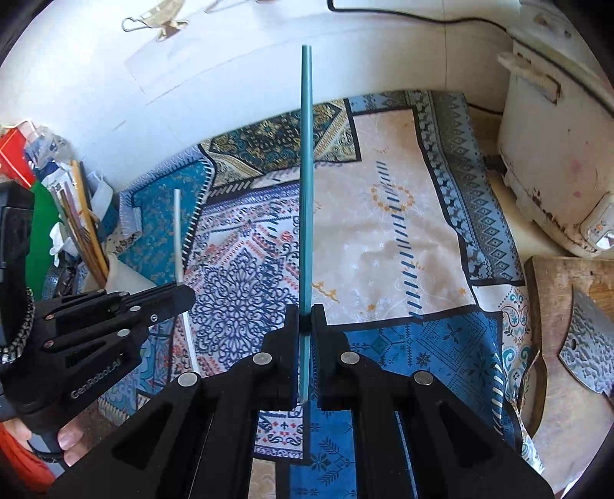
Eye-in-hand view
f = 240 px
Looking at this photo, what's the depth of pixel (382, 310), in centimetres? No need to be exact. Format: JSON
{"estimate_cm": 20}
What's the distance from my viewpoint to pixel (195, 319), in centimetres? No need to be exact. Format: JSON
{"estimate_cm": 25}
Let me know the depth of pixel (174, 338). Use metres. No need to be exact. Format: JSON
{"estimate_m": 0.25}
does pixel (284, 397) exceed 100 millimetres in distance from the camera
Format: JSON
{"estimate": false}
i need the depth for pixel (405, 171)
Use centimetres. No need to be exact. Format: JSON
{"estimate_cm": 27}
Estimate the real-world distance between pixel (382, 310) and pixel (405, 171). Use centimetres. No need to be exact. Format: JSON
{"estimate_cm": 18}
